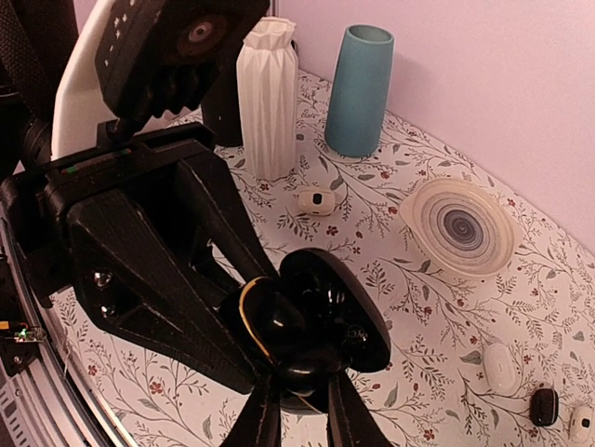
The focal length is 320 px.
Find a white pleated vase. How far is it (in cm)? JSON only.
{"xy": [267, 93], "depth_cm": 37.0}
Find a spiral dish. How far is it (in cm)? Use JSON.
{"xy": [463, 226], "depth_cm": 45.2}
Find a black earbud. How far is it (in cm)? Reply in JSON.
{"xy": [315, 365], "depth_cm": 8.3}
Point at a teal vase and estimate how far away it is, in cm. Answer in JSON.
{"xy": [358, 89], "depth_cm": 43.1}
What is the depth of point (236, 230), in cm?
11.3
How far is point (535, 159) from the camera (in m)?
0.456
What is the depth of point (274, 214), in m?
0.463
